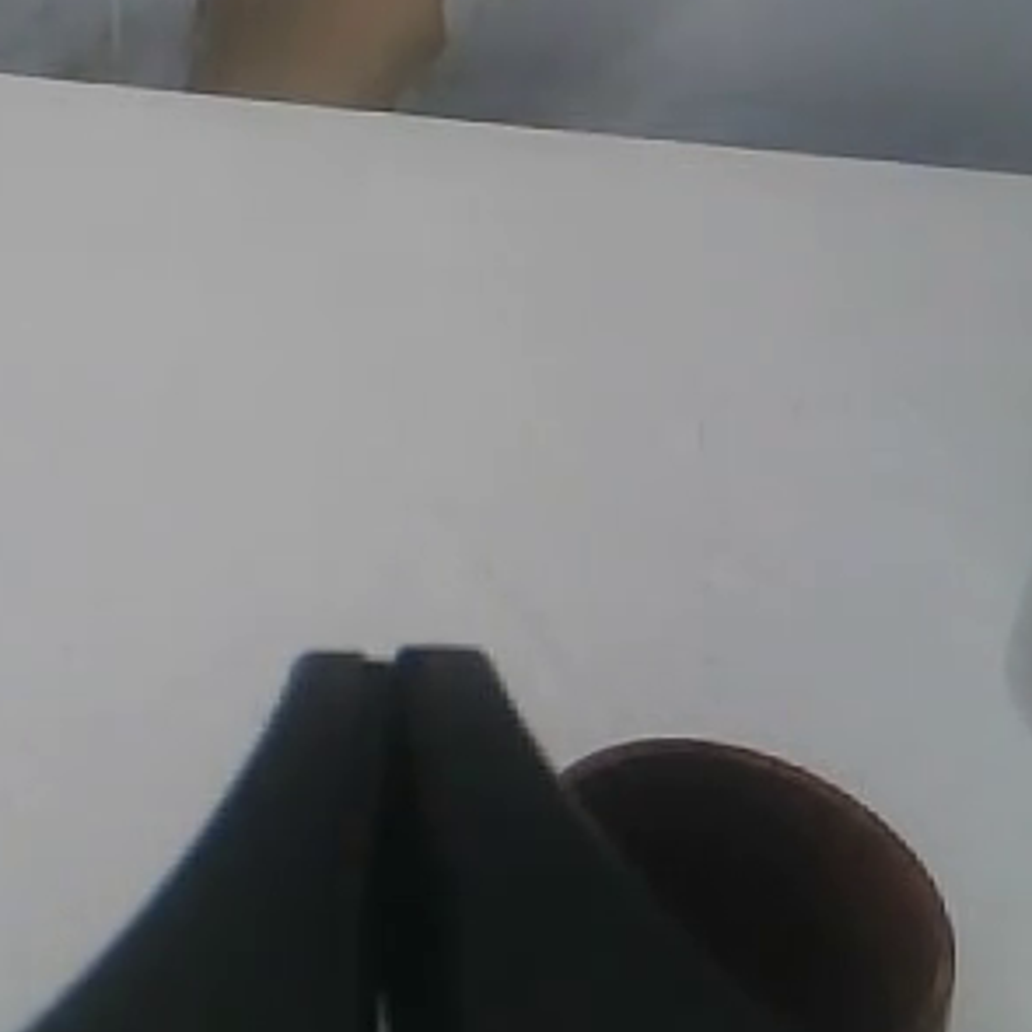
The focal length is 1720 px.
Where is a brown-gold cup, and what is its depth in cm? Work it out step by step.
Location: (788, 890)
Endpoints: (621, 747), (948, 1020)
Apparent size = sqrt((948 - 621)^2 + (1020 - 747)^2) = 426 px
True size ≈ 6.4 cm
Depth = focal length * true size / apparent size = 1720 * 6.4 / 426 = 25.8 cm
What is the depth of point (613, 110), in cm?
78.1
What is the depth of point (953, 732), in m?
0.418
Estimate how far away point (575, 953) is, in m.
0.078
